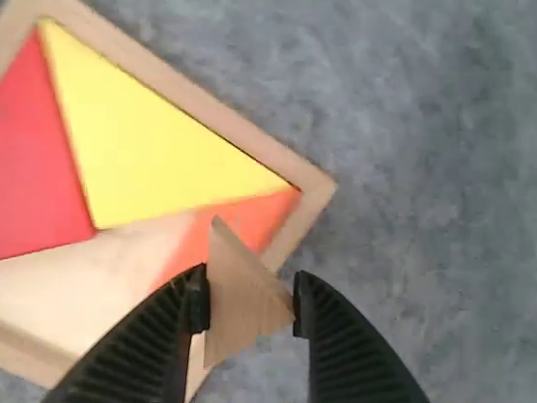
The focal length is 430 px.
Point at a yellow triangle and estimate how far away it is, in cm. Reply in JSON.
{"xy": [150, 162], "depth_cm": 15.1}
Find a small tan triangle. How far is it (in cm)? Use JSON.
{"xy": [250, 301], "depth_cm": 11.7}
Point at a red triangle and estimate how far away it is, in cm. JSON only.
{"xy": [14, 194], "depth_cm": 14.6}
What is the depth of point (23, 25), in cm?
13.8
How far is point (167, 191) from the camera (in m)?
0.154
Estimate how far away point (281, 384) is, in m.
0.183
